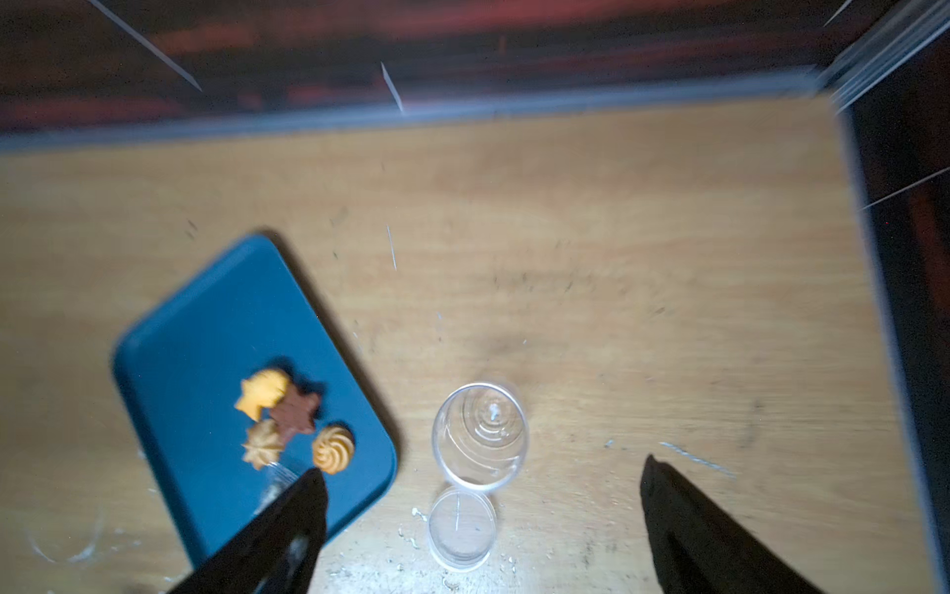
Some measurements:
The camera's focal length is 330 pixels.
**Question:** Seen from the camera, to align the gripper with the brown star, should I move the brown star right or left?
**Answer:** right

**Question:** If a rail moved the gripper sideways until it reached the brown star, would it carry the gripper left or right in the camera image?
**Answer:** left

